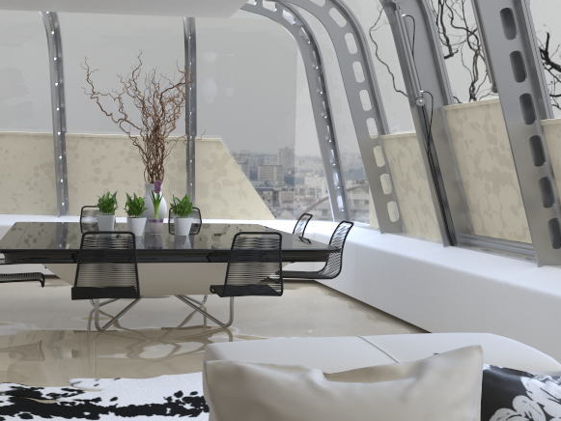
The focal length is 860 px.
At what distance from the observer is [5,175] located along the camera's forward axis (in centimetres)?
1059

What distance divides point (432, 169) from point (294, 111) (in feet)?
11.3

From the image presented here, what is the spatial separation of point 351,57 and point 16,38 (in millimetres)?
4072

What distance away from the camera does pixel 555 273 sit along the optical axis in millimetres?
5563

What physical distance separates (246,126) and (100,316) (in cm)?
349

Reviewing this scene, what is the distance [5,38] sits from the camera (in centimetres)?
1011

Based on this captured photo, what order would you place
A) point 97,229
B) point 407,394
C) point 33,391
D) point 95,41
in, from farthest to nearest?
point 95,41 → point 97,229 → point 33,391 → point 407,394

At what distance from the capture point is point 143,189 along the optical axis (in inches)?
419

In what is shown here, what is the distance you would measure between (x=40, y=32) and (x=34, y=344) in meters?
4.75

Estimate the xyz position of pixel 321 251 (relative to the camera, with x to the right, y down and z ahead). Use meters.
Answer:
(0.31, 0.31, 6.46)

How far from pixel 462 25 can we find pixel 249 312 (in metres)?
3.35

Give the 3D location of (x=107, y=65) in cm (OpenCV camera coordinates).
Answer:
(-203, -172, 1021)

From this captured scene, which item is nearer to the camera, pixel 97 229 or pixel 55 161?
pixel 97 229

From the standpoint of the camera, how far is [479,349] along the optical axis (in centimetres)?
185

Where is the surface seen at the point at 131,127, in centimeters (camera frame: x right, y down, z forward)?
(-179, -100, 1046)

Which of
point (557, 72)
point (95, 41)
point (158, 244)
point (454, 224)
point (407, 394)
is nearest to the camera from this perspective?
point (407, 394)

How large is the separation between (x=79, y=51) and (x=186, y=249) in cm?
480

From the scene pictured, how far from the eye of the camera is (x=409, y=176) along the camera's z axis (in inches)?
326

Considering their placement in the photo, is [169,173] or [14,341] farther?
[169,173]

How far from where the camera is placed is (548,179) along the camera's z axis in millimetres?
5823

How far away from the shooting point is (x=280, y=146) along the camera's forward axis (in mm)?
10517

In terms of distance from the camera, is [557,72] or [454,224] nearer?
[557,72]

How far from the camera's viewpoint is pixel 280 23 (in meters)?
9.52
